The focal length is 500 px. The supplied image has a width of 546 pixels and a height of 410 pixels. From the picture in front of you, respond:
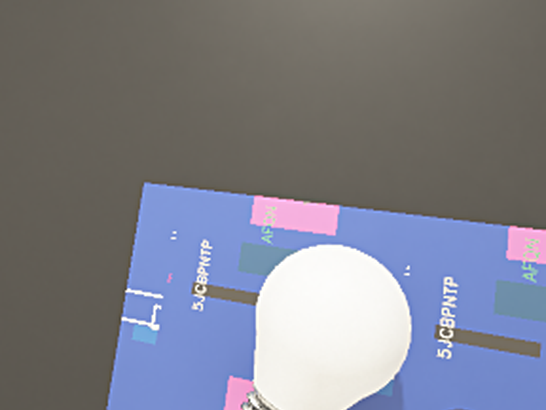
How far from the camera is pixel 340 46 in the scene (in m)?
0.224

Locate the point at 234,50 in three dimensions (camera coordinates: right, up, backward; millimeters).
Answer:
(-19, 72, -231)

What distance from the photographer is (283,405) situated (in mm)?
160

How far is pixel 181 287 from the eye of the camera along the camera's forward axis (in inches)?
8.25

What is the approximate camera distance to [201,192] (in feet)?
0.698

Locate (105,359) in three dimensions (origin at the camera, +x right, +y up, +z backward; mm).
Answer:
(-78, -70, -225)

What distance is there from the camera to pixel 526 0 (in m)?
0.214

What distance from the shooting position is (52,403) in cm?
22.6

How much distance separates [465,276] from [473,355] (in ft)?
0.091

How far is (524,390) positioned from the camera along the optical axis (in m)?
0.187

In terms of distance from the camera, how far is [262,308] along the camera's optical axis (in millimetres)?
165

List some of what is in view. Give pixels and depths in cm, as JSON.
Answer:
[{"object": "bulb", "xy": [313, 357], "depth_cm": 15.1}]
